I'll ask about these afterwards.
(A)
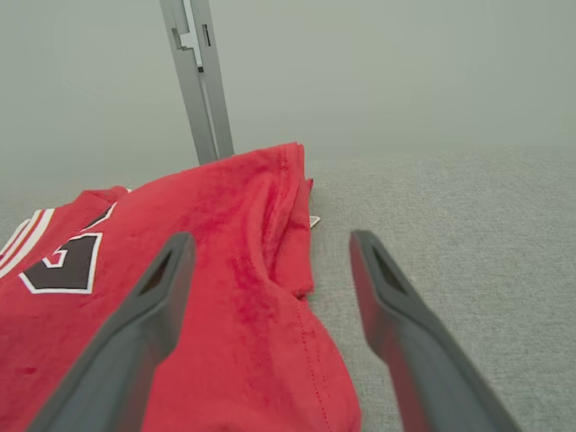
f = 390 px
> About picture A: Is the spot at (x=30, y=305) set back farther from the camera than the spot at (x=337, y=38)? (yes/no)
No.
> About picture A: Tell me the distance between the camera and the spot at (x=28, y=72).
About 69.5 cm.
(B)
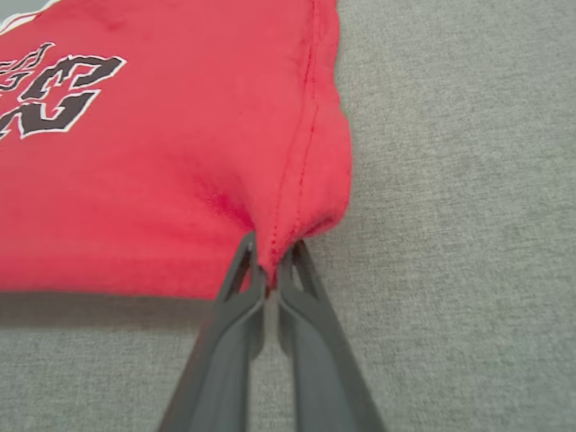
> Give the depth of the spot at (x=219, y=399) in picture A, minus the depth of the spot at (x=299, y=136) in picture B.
4.5 cm.
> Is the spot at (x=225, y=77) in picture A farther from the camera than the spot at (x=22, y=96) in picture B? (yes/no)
Yes.
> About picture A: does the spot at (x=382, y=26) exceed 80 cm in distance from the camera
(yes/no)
No.
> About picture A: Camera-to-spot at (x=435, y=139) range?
About 73.4 cm.
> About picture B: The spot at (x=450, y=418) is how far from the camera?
About 11.7 cm.
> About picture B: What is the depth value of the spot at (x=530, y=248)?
About 14.0 cm.
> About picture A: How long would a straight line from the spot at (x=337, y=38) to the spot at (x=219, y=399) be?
About 60.8 cm.
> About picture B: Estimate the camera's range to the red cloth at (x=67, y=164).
About 18.0 cm.
